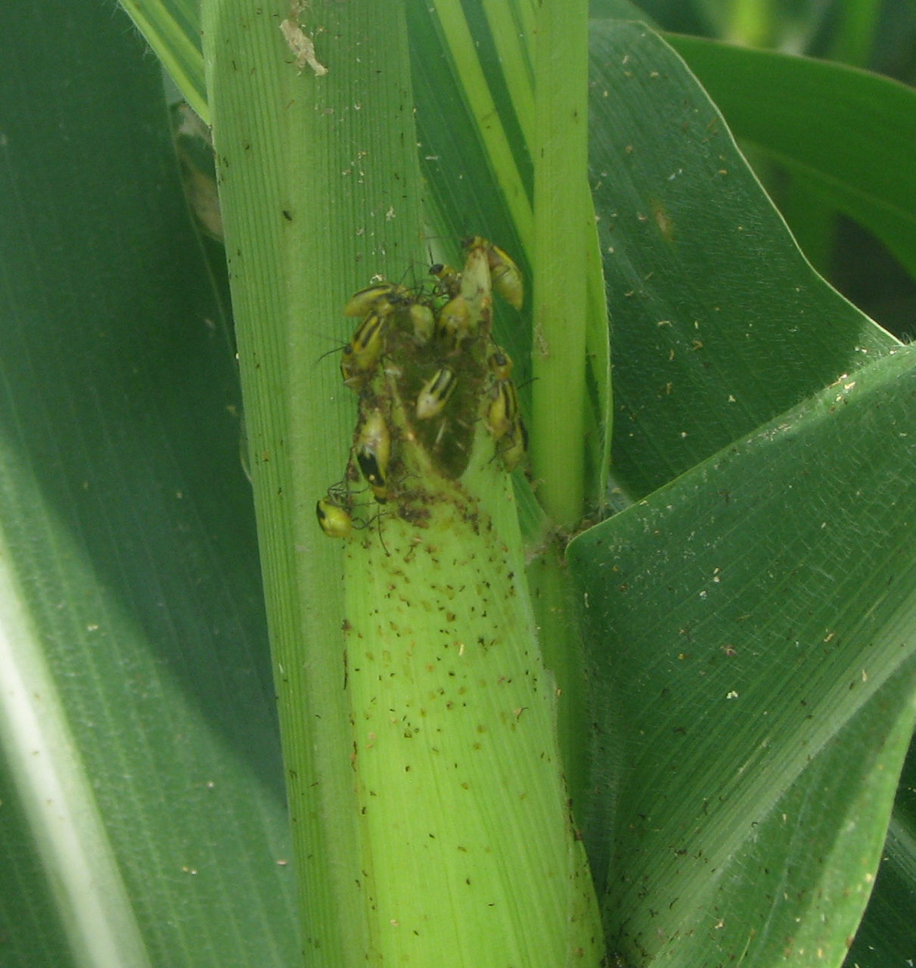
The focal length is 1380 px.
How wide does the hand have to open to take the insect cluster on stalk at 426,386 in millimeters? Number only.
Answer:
17
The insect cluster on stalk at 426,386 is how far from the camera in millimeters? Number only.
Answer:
120
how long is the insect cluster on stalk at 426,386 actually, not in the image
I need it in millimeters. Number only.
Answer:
29
